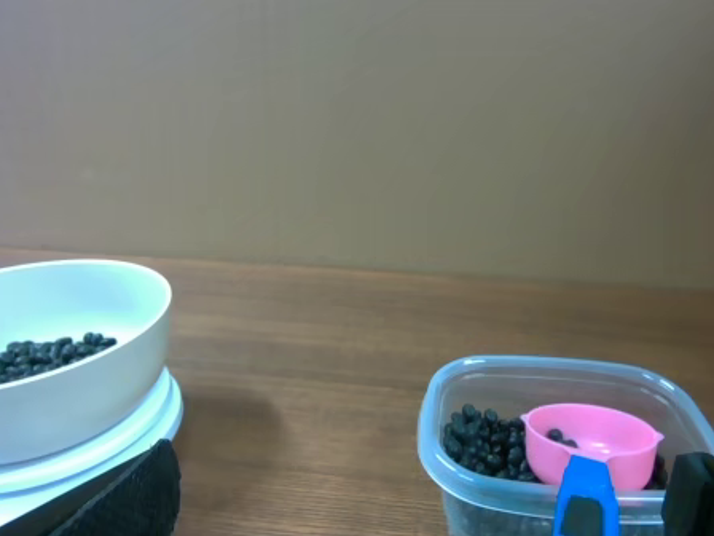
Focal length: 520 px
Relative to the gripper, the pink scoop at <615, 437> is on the right.
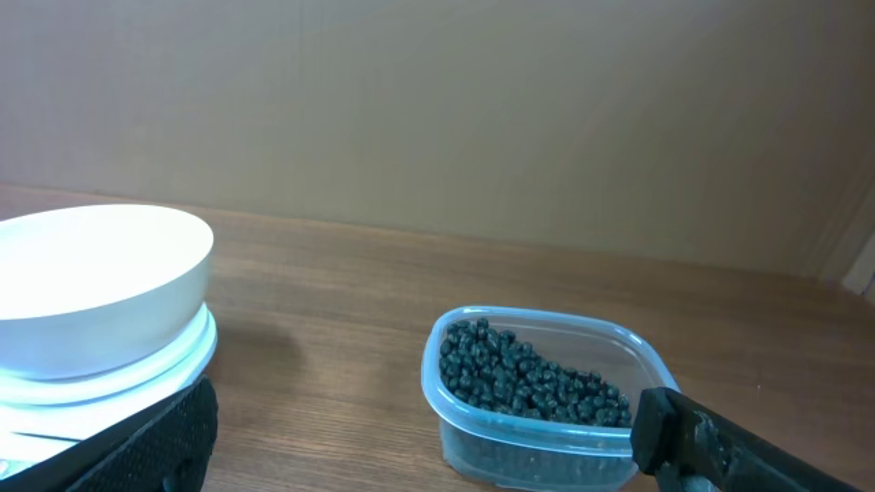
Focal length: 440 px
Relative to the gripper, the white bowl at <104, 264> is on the left.
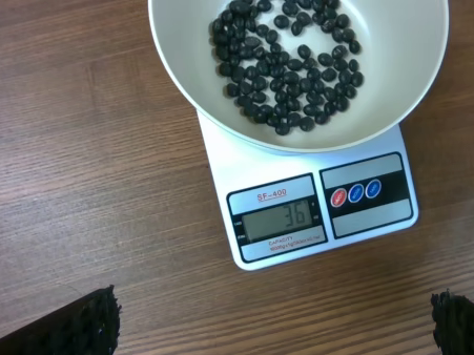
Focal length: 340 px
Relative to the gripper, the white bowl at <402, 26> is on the right.
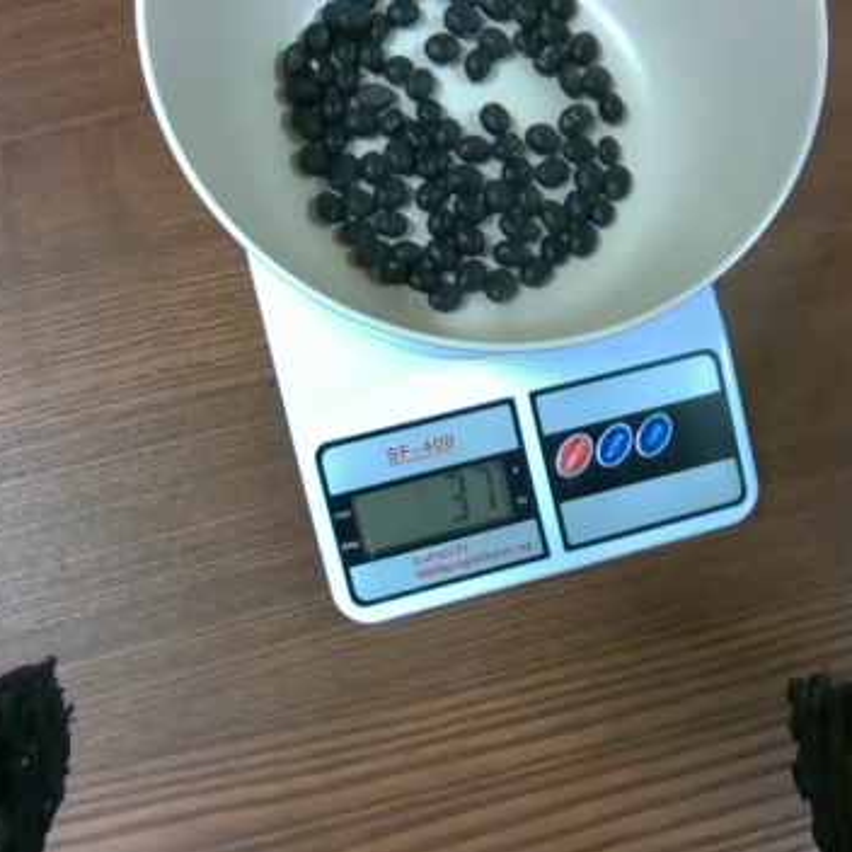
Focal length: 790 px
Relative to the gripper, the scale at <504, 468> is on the right.
